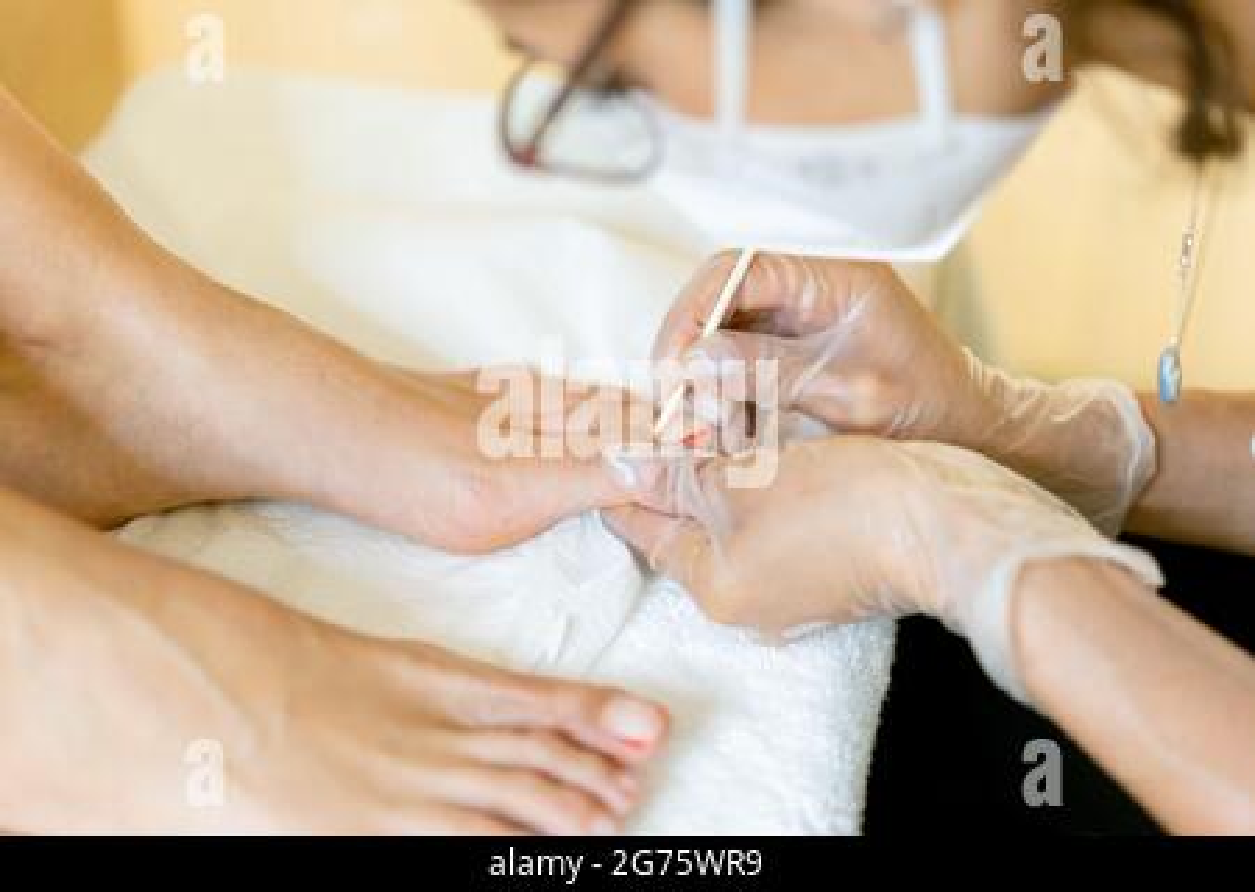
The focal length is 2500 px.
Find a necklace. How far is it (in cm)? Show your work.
Pixel: (1183, 296)
Edges: (1167, 405), (1203, 165)
Apparent size = √((1203 - 1167)² + (405 - 165)²) = 243 px
Physical size ≈ 9.5 cm
Depth = focal length × physical size / apparent size = 2500 × 9.5 / 243 = 97.7 cm
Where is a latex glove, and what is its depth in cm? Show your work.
Pixel: (863, 542)
Edges: (606, 519), (1153, 564)
Apparent size = √((1153 - 606)² + (564 - 519)²) = 549 px
Physical size ≈ 19.4 cm
Depth = focal length × physical size / apparent size = 2500 × 19.4 / 549 = 88.3 cm
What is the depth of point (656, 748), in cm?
85.6
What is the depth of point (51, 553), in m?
0.82
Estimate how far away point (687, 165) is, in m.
0.76
